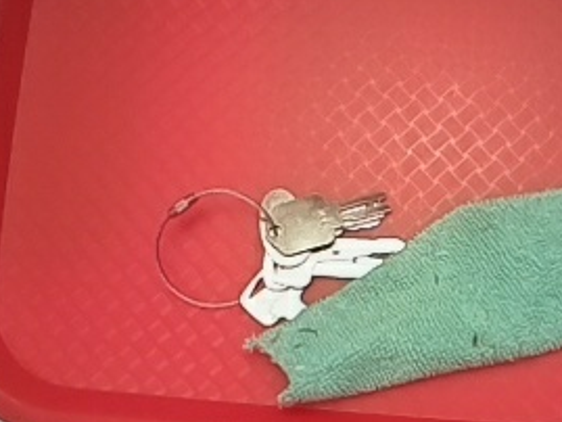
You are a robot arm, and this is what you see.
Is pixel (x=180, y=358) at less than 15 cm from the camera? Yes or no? No.
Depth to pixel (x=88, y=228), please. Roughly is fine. 30 cm.
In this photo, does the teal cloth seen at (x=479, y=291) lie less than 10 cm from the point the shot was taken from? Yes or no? No.
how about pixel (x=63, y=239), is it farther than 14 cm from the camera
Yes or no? Yes.
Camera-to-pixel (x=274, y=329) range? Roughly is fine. 28 cm.
